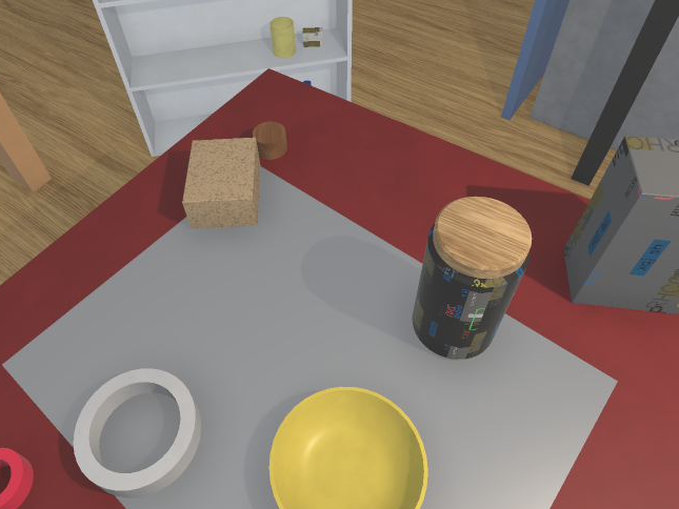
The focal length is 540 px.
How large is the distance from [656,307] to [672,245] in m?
0.098

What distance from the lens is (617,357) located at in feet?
1.691

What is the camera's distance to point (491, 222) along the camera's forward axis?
0.418 m

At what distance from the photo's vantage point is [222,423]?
47.7cm

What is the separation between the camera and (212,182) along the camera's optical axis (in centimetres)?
58.4

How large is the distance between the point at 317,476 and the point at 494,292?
0.673 ft

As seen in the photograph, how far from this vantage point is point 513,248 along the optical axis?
403 millimetres

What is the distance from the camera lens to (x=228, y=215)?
1.932 ft

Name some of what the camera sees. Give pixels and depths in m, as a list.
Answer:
- cylinder (271,140): 0.652 m
- jar (470,276): 0.405 m

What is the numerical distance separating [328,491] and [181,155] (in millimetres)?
439

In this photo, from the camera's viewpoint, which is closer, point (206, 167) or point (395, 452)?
point (395, 452)

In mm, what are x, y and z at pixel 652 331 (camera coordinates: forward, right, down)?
(531, 293, 72)

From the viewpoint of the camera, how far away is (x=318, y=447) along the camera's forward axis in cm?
46.1

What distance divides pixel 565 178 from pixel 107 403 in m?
1.611

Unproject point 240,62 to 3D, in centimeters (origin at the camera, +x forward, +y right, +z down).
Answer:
(165.6, -31.1, -60.2)

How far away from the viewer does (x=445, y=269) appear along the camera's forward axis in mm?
415
